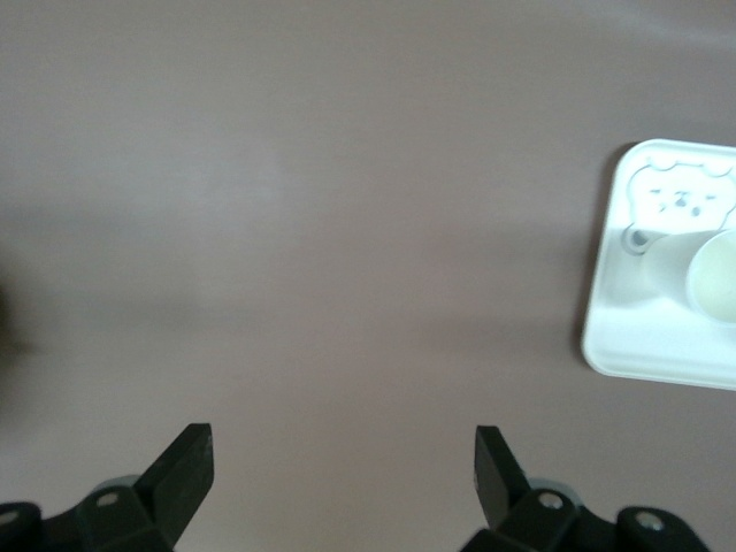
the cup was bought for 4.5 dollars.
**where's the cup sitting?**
the cup is on the tray.

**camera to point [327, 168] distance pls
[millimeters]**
418 mm.

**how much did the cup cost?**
4.5 dollars

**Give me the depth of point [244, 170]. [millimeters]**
421 mm.

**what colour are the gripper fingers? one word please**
black

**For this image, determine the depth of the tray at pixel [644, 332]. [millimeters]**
426 mm.

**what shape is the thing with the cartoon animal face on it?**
a rectangle with rounded corners

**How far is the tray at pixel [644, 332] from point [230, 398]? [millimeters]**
414 mm.

